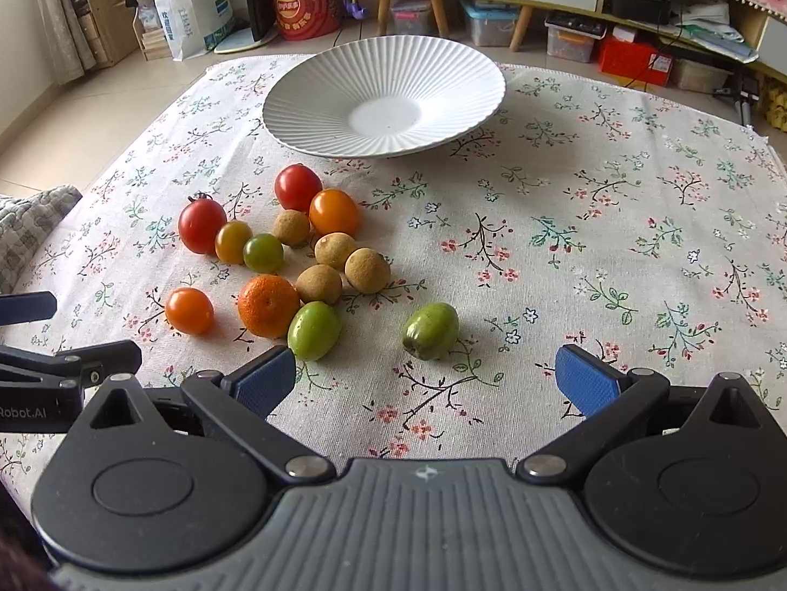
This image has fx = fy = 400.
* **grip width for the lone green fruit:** 27 mm
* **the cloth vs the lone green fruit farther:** the cloth
